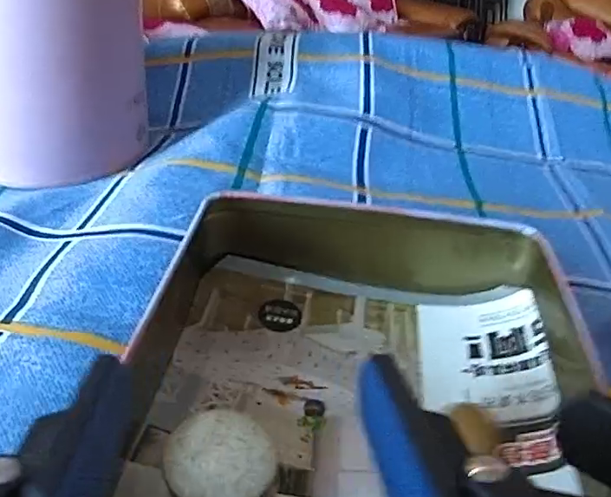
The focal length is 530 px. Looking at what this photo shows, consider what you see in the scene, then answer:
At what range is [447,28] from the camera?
3015 millimetres

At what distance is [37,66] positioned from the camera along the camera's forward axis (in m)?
0.271

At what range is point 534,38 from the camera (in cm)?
296.1

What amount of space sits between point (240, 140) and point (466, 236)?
18.4cm

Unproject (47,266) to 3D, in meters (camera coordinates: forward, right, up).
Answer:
(0.240, -0.127, -0.010)

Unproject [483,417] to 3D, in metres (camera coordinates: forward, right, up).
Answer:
(0.182, 0.067, -0.062)

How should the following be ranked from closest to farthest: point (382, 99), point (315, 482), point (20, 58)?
point (315, 482), point (20, 58), point (382, 99)

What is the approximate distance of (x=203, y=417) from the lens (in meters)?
0.145

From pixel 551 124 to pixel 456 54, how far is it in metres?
0.106

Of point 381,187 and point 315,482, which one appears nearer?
point 315,482

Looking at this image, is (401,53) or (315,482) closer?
(315,482)

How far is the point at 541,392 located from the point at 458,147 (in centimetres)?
24.4

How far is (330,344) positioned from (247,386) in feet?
0.136

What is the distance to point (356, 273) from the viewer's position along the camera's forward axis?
0.246m

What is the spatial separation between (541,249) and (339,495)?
128 millimetres

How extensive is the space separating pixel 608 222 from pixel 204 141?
0.929 feet

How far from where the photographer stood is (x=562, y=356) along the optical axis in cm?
18.1

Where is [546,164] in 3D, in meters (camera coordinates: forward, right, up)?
(0.388, 0.194, 0.065)

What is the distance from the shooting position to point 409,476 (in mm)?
87

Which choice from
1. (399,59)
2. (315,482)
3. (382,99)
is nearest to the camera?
(315,482)

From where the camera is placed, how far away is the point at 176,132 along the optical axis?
0.397 m

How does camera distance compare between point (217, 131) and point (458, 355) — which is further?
point (217, 131)

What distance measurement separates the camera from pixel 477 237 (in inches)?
8.87
